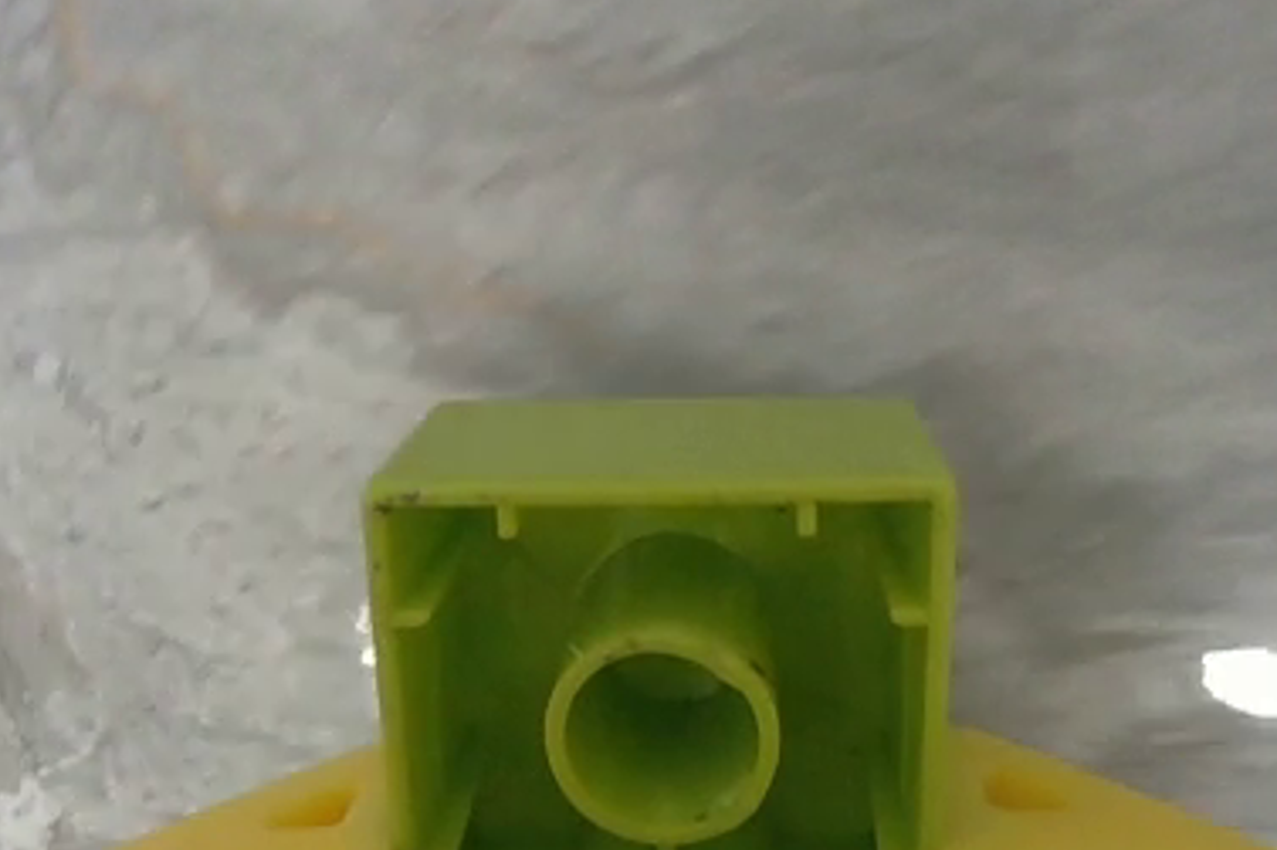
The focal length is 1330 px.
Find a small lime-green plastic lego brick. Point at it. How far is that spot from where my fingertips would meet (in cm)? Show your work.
Where the fingertips would meet: pixel (663, 813), depth ≈ 9.3 cm
Small lime-green plastic lego brick: pixel (662, 618), depth ≈ 7.7 cm
Ahead = object depth - fingertip depth = 7.7 - 9.3 = -1.6 cm
Right of the fingertips ≈ 0.0 cm
Down from the fingertips ≈ -1.8 cm
Total distance = sqrt(ahead^2 + right^2 + down^2) = sqrt((-1.6)^2 + 0.0^2 + (-1.8)^2) = 2.4 cm
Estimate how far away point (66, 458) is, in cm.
11.6
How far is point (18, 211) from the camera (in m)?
0.114
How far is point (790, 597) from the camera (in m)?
0.086
